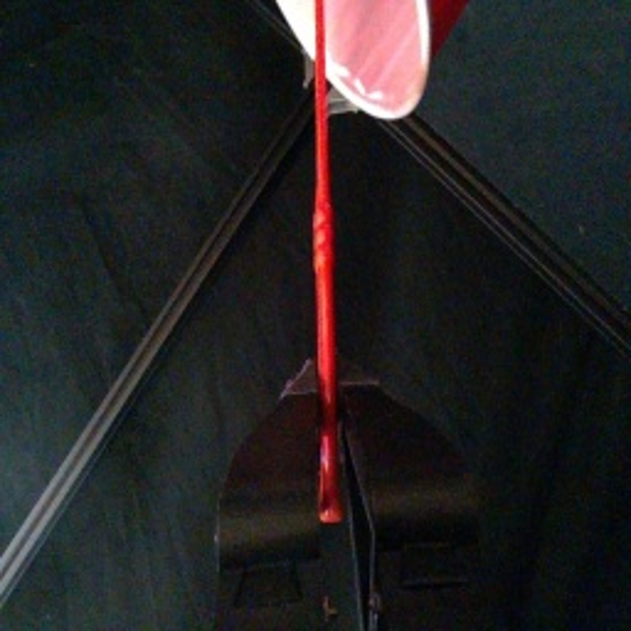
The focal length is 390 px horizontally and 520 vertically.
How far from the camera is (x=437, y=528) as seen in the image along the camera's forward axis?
7.0 centimetres

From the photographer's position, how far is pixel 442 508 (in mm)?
71

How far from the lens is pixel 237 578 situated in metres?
0.068

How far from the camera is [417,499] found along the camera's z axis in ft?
0.233

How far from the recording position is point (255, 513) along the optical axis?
0.070 meters

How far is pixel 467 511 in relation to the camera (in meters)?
0.071

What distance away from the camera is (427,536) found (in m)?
0.070
